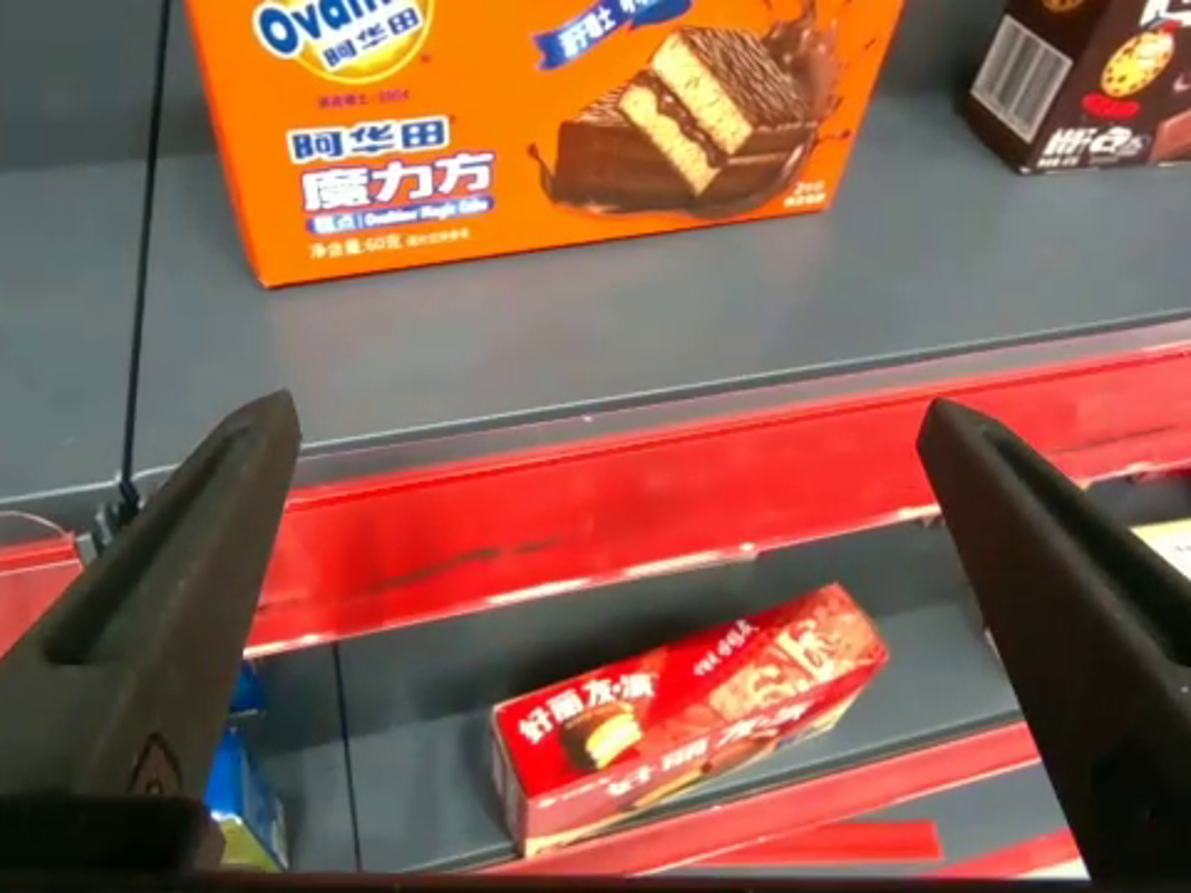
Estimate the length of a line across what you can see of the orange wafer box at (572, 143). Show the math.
Real size ~ 17.7 cm
Edge pixels: (219, 143), (852, 143)
Size in the image = 852 - 219 = 633 px
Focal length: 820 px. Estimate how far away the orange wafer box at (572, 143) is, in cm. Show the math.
Distance = focal length * real size / size in the image = 820 * 17.7 / 633 = 22.9 cm
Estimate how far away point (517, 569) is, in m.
0.212
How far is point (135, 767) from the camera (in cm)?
7.3
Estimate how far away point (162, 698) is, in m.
0.078
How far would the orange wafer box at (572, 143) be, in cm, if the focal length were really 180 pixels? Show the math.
Distance = focal length * real size / size in the image = 180 * 17.7 / 633 = 5.0 cm
